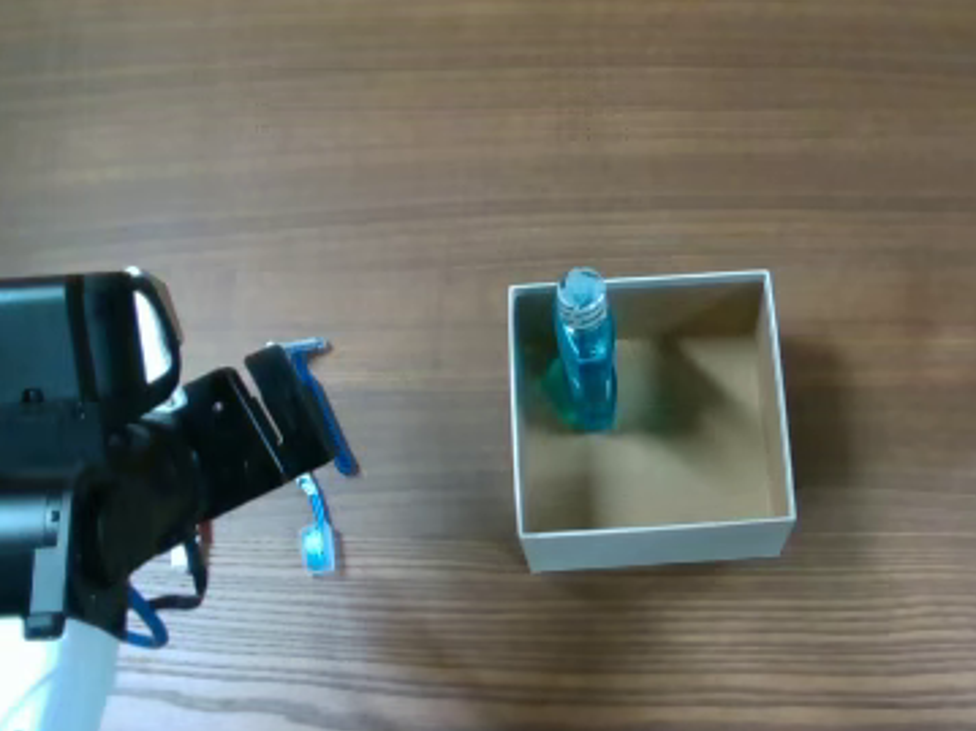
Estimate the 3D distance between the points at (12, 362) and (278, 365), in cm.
16.2
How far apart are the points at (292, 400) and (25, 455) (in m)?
0.157
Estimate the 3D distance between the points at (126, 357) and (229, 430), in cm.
9.9
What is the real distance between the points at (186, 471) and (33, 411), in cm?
9.1
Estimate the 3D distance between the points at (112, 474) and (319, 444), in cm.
16.0
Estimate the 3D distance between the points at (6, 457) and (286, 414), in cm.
16.0
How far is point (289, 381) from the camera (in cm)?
64.0
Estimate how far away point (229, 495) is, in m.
0.624
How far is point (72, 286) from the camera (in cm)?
49.7
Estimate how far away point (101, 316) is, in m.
0.514
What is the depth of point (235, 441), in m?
0.619
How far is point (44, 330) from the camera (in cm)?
48.9
